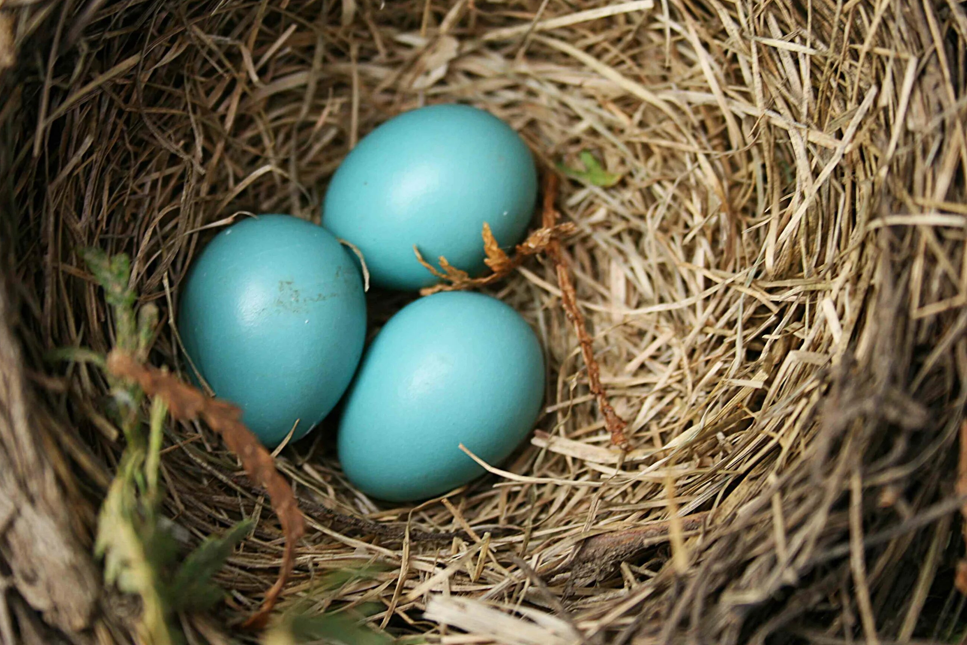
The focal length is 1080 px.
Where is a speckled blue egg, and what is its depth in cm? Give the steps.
Location: (274, 321)
Endpoints: (261, 216), (295, 436)
Size in the image = sqrt((295 - 261)**2 + (436 - 216)**2) = 223 px
Real size ~ 2.7 cm
Distance from the camera = focal length * real size / size in the image = 1080 * 2.7 / 223 = 13.1 cm
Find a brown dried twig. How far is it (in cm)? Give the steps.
Location: (237, 441)
Endpoints: (118, 349), (294, 565)
Size in the image = sqrt((294 - 118)**2 + (565 - 349)**2) = 279 px
Real size ~ 2.8 cm
Distance from the camera = focal length * real size / size in the image = 1080 * 2.8 / 279 = 10.8 cm
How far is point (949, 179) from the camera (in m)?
0.11
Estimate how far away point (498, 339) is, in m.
0.14
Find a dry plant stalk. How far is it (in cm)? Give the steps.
Location: (578, 318)
Endpoints: (547, 174), (616, 446)
Size in the image = sqrt((616 - 547)**2 + (446 - 174)**2) = 281 px
Real size ~ 3.8 cm
Distance from the camera = focal length * real size / size in the image = 1080 * 3.8 / 281 = 14.6 cm
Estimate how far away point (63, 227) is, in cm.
12.4
